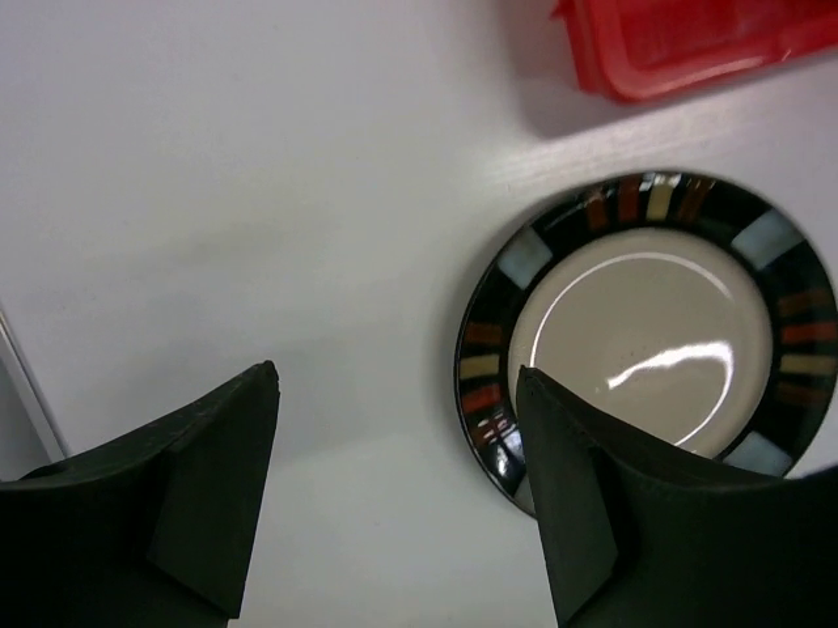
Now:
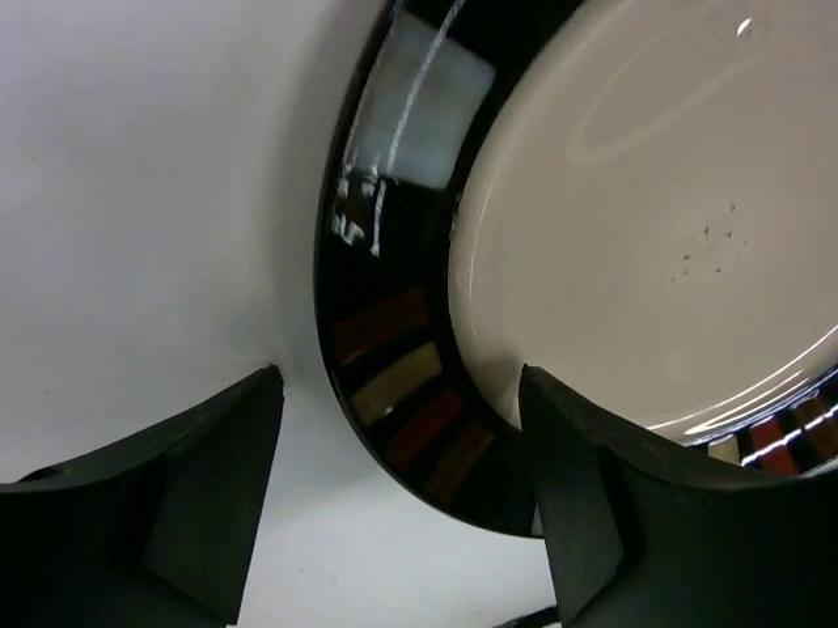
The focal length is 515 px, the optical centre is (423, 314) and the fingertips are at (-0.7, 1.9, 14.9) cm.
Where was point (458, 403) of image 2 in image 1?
[498, 394]
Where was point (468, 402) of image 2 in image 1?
[502, 395]
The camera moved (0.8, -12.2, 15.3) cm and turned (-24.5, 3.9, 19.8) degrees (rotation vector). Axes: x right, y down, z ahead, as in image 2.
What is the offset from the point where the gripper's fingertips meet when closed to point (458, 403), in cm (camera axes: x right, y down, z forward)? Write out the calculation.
In image 1: (498, 394)
Lens distortion: small
With the camera's turn undone = (498, 394) rotated by (24.5, -3.9, -19.8) degrees = (449, 149)
Parallax in y = 149 - 403 = -254 px
Pixels from centre = 149 - 314 = -165 px
Depth = (focal length * move down - pixels from centre * move ahead) / parallax = (515 * (-12.2) - (-165) * 15.3) / (-254) = (-6283 - (-2524.5)) / (-254) = -3758.5 / (-254) = 14.8 cm
Right of the camera = (x - centre x) * depth / focal length = (458 - 423) * 14.8 / 515 = 1.0 cm
Down from the camera = (y - centre y) * depth / focal length = (403 - 314) * 14.8 / 515 = 2.6 cm
Offset = (right, down, depth) - fingertips = (1.0, 2.6, 14.8) - (-0.7, 1.9, 14.9) = (1.7, 0.7, -0.1) cm
Between the fingers? yes
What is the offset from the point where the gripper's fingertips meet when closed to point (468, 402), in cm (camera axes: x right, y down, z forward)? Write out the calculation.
In image 1: (502, 395)
Lens distortion: small
With the camera's turn undone = (502, 395) rotated by (24.5, -3.9, -19.8) degrees = (453, 148)
Parallax in y = 148 - 402 = -254 px
Pixels from centre = 148 - 314 = -166 px
Depth = (focal length * move down - pixels from centre * move ahead) / parallax = (515 * (-12.2) - (-166) * 15.3) / (-254) = (-6283 - (-2539.8)) / (-254) = -3743.2 / (-254) = 14.7 cm
Right of the camera = (x - centre x) * depth / focal length = (468 - 423) * 14.7 / 515 = 1.3 cm
Down from the camera = (y - centre y) * depth / focal length = (402 - 314) * 14.7 / 515 = 2.5 cm
Offset = (right, down, depth) - fingertips = (1.3, 2.5, 14.7) - (-0.7, 1.9, 14.9) = (2.0, 0.6, -0.2) cm
Between the fingers? yes
